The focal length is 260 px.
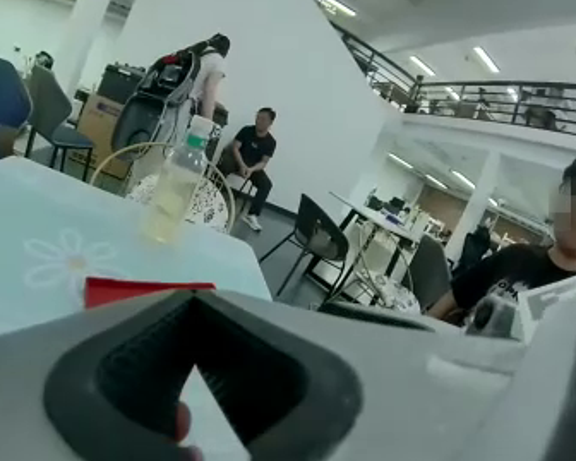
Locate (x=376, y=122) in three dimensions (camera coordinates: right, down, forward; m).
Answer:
(1.346, -1.475, 3.675)

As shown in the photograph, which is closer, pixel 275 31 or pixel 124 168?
pixel 124 168

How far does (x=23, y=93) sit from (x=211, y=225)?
980 mm

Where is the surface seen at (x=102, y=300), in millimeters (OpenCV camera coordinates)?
(-211, 98, 261)

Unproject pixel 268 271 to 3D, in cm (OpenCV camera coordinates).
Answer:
(-14.8, 32.6, 212.8)

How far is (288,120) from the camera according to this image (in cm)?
312.3

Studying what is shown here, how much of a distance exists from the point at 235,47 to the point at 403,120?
4.282m

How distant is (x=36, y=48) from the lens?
2053 millimetres

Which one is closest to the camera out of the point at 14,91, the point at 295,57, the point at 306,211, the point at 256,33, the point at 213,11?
the point at 14,91

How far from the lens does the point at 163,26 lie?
205.8 cm

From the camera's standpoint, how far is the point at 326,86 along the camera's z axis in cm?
313.5

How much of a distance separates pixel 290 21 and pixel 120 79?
86.77 inches

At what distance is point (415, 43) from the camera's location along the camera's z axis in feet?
17.889

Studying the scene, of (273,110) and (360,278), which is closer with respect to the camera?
(360,278)

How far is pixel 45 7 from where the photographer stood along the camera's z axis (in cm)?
180.1

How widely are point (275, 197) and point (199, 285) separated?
3153mm

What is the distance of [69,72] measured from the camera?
4.536 ft

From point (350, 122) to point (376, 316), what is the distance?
3.696 metres

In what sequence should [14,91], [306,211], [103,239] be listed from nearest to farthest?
[103,239]
[14,91]
[306,211]

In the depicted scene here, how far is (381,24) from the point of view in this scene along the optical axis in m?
5.500

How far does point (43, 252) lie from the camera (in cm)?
24.9

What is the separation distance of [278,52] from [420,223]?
2.412 m
